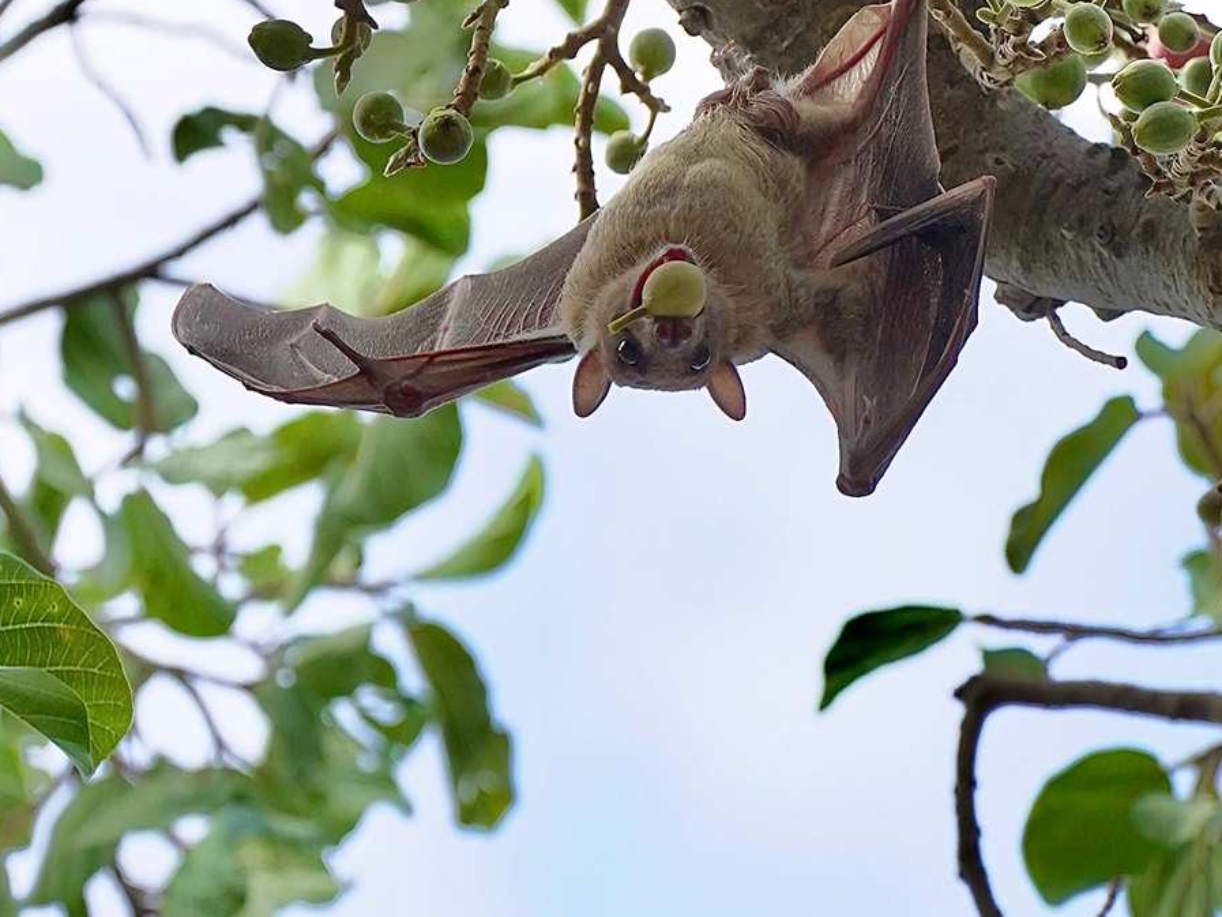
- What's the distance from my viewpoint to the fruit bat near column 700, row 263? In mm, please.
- 1210 mm
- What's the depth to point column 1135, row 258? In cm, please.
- 138.8 cm
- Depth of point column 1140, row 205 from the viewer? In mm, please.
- 1389 mm
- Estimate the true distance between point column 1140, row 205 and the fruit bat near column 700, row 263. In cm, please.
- 25.4 cm
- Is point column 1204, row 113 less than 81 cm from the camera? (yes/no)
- no
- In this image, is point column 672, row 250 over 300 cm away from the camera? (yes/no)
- no
